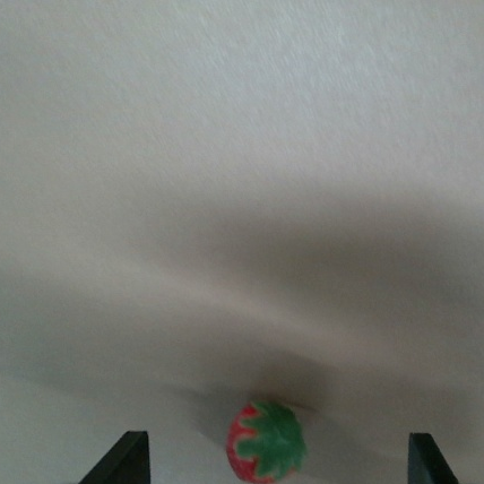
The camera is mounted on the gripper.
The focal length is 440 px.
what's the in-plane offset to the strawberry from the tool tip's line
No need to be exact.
Approximately 5 millimetres to the left and 1 millimetre down.
